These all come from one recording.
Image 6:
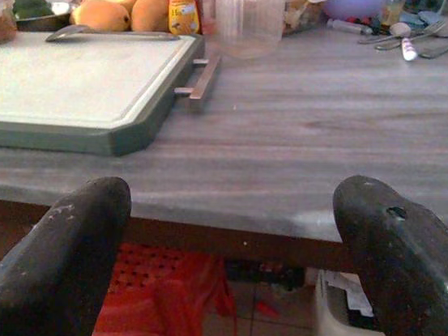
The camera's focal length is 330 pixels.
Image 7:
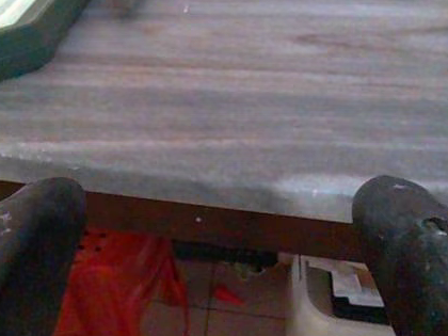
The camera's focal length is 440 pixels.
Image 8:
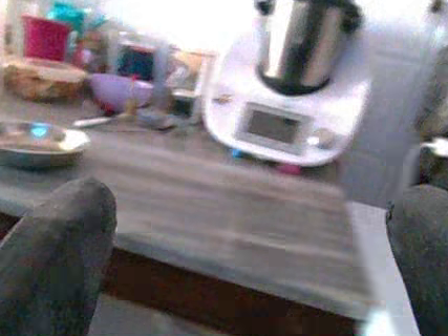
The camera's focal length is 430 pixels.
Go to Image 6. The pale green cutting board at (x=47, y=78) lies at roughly 32.5 centimeters from the camera.
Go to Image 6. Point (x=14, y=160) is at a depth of 23.9 centimeters.
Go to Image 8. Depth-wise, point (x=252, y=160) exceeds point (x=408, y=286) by 65.8 centimeters.
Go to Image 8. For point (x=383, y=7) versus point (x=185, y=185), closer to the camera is point (x=185, y=185).
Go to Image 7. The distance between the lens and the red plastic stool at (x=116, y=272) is 41.3 centimeters.
